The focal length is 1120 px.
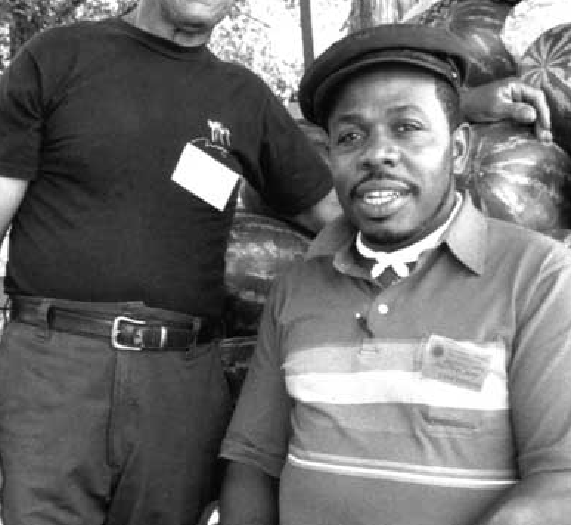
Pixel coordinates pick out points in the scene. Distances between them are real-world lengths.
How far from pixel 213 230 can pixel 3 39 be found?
2038cm

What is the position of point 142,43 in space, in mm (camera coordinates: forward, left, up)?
(2834, 361, 552)

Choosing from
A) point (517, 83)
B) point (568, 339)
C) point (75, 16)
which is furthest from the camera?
point (75, 16)

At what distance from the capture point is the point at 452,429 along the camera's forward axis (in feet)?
7.48

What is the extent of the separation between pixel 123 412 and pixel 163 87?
0.81 metres

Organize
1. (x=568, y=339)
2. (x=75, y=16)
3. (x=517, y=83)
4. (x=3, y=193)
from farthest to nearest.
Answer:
(x=75, y=16)
(x=517, y=83)
(x=3, y=193)
(x=568, y=339)

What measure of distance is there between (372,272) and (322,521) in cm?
55

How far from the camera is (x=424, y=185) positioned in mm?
2462

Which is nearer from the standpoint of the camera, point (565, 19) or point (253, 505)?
point (253, 505)

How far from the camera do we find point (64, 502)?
8.99ft

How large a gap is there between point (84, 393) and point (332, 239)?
71 cm

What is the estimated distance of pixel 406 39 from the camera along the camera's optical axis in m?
2.41

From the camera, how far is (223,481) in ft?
8.84

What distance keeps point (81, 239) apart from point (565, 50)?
1.60 metres

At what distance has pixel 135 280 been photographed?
277cm

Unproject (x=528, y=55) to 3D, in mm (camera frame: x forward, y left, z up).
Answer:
(3489, -754, 642)

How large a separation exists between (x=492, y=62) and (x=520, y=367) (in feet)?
5.80

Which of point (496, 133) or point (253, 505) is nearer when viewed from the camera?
point (253, 505)

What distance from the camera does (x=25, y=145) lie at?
2739 mm

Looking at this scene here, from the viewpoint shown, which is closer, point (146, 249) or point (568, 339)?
point (568, 339)

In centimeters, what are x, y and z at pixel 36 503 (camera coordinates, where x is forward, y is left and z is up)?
(272, 60, -59)

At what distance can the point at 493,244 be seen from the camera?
95.9 inches

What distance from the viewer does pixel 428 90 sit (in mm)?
2475
